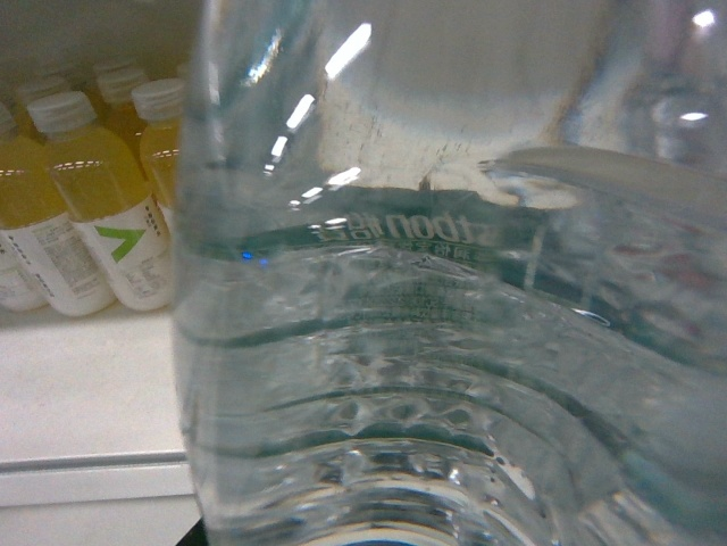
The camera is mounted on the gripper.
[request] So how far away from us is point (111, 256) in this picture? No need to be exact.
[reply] Point (111, 256) sits about 351mm away.
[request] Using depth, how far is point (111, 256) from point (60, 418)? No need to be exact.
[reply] About 125mm.
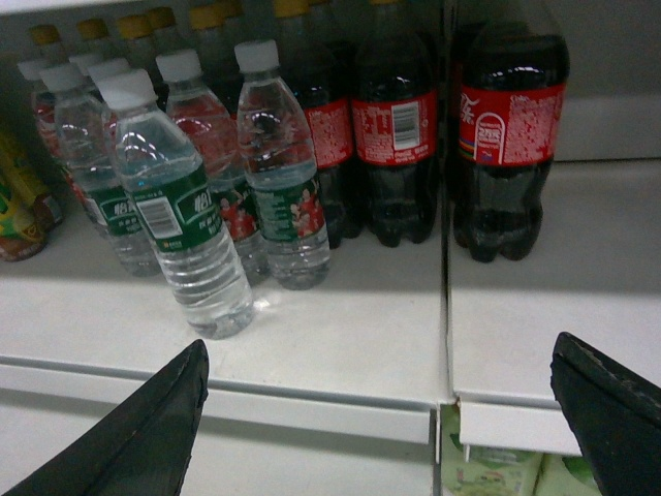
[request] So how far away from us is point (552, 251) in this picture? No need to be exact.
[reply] Point (552, 251) sits about 406mm away.
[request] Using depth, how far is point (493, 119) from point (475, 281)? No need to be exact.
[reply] About 147mm.
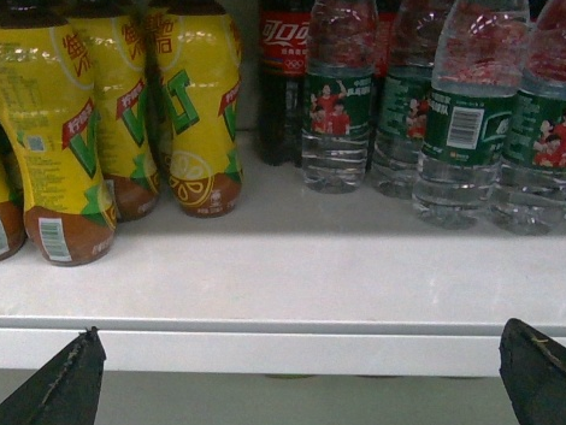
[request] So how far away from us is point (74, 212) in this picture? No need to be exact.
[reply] Point (74, 212) sits about 345mm away.
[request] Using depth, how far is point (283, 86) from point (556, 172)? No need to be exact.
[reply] About 262mm.
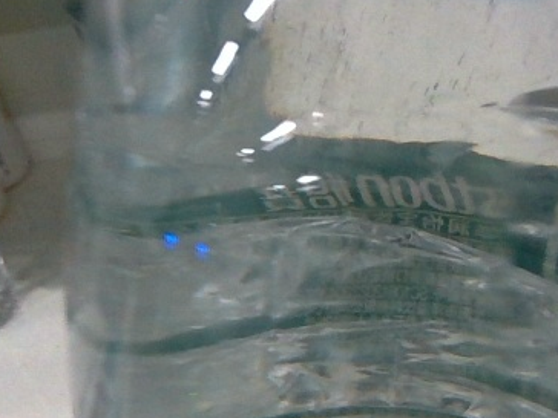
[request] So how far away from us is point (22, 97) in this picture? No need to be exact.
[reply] Point (22, 97) sits about 596mm away.
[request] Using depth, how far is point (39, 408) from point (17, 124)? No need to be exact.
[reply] About 334mm.
